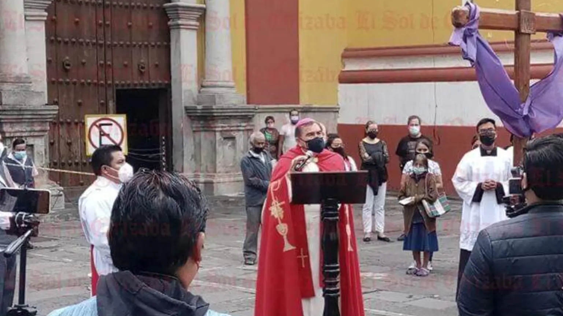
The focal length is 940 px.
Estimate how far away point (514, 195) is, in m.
4.78
